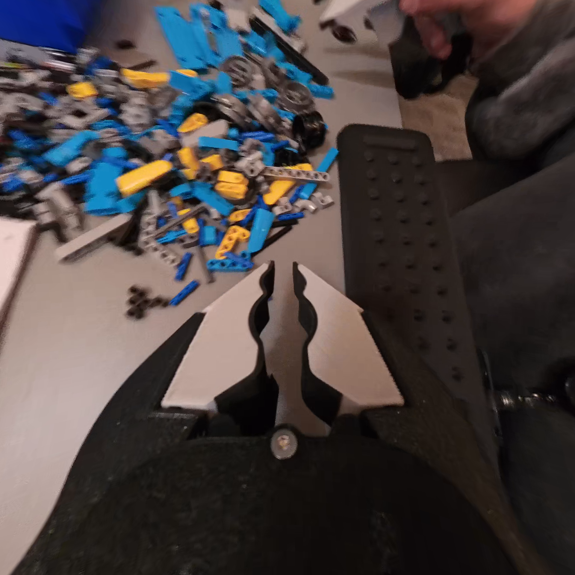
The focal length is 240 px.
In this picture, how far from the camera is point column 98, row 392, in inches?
Roughly 5.9 in.
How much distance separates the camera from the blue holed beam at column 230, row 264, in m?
Roughly 0.185 m.
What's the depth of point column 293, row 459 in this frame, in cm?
That's 5.1 cm.
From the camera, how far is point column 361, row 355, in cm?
Approximately 7.7 cm.
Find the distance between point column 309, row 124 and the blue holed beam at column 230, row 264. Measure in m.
It's about 0.146 m.
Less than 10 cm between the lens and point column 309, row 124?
No
